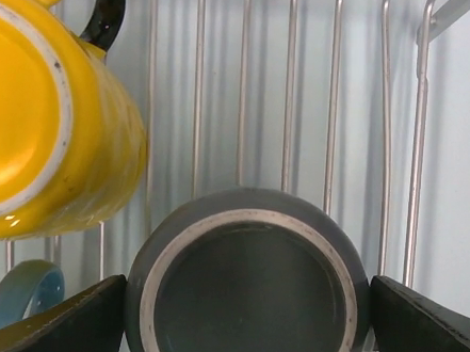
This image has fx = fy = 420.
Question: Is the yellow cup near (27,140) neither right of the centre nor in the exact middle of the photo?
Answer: yes

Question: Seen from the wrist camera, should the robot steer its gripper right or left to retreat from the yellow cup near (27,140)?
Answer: right

